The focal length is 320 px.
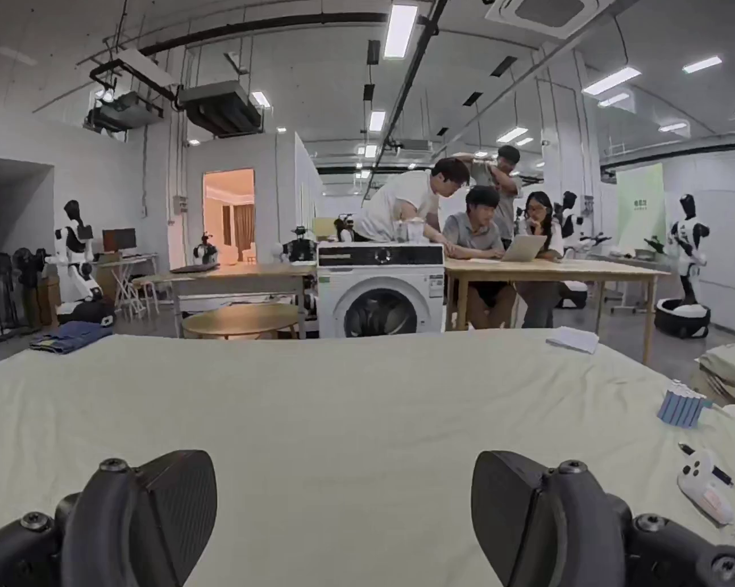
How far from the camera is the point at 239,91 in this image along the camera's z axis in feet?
14.300

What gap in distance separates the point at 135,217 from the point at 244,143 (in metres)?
2.599

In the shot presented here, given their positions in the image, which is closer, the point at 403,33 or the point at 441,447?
the point at 441,447

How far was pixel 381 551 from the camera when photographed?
256mm

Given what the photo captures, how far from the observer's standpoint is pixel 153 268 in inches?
198.11

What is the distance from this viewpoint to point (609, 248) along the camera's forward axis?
388.2 cm

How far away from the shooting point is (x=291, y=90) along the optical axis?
7.533 metres

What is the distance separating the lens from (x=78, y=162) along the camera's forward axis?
343.3 centimetres

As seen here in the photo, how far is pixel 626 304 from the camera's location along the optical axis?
3612mm

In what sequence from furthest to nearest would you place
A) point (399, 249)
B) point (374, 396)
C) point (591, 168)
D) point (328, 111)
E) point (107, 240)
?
1. point (328, 111)
2. point (591, 168)
3. point (107, 240)
4. point (399, 249)
5. point (374, 396)

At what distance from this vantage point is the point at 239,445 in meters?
0.426

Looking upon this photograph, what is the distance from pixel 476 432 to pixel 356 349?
0.473 m

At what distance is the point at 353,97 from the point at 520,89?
14.694 feet

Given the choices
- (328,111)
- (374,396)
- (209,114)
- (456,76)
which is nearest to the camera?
(374,396)

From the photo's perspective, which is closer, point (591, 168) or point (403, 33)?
point (403, 33)

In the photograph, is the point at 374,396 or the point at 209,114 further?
the point at 209,114

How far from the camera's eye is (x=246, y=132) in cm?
570.6

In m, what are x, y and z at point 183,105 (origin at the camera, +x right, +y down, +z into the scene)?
(-3.041, -3.247, 4.302)

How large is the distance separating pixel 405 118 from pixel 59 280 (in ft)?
30.122

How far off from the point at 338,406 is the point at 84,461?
447mm

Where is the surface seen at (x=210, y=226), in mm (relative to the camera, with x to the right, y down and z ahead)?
(-3283, -1444, 6206)

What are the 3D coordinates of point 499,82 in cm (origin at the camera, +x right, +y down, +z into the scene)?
(357.0, -557.3, 695.7)

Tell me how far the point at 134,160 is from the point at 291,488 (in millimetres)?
6867
